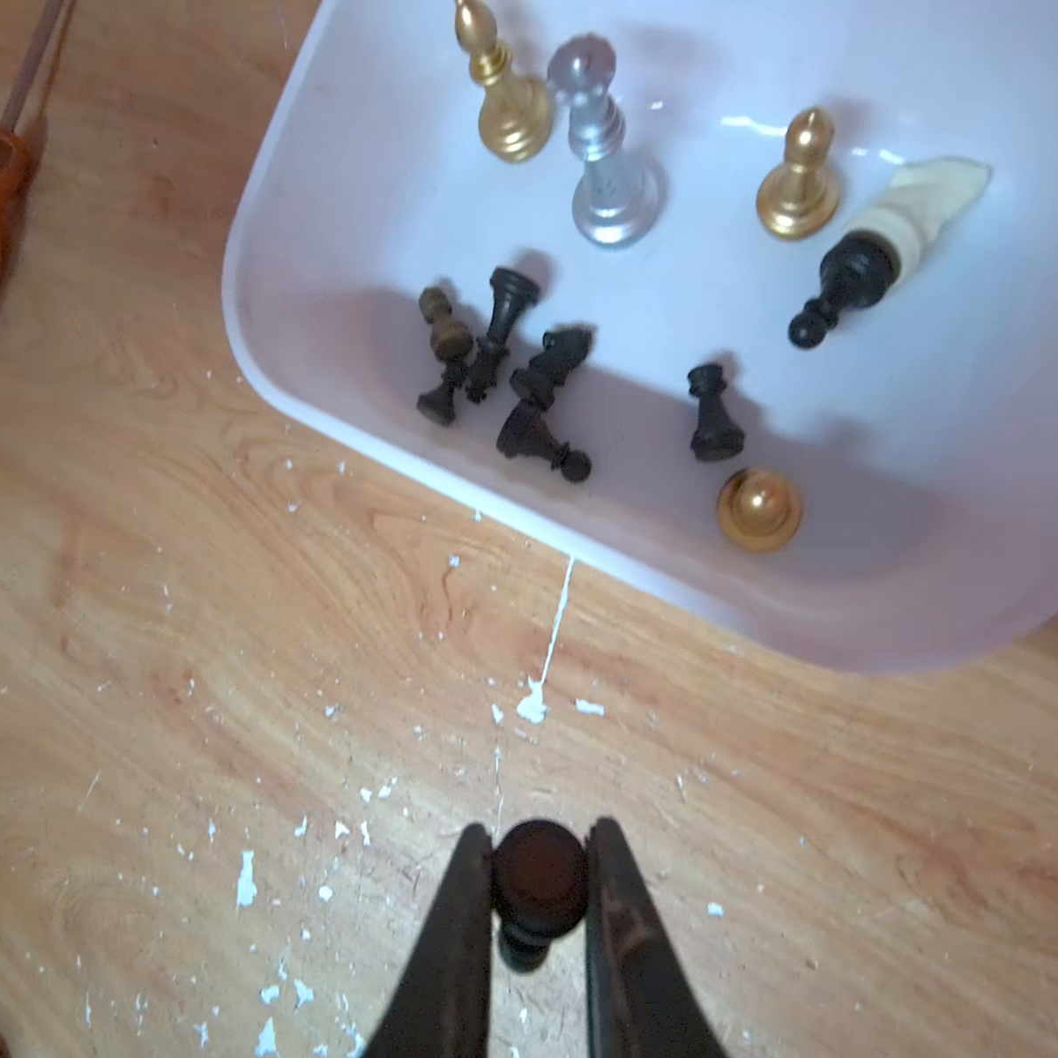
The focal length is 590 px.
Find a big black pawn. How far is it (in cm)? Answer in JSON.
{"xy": [522, 438], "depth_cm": 21.2}
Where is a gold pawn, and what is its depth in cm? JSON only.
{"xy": [799, 196], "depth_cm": 19.0}
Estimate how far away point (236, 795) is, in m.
0.247
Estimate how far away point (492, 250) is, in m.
0.238
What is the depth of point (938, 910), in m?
0.172
